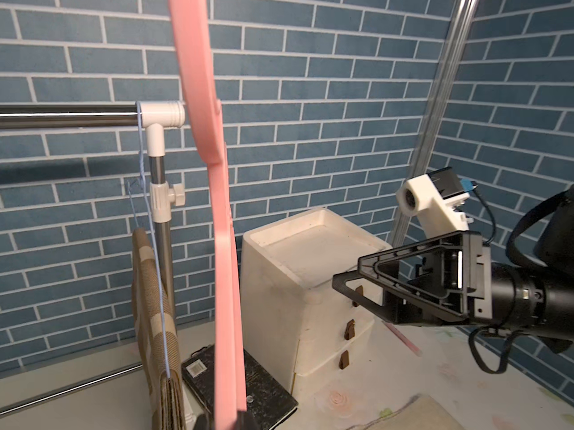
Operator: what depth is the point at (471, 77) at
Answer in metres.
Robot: 0.88
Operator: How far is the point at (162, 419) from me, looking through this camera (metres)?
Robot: 0.37
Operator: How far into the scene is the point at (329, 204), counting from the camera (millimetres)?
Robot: 886
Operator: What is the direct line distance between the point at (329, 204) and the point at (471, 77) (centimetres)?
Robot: 43
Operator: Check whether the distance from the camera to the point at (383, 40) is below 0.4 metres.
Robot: no
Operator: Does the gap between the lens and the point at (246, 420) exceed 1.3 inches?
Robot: yes
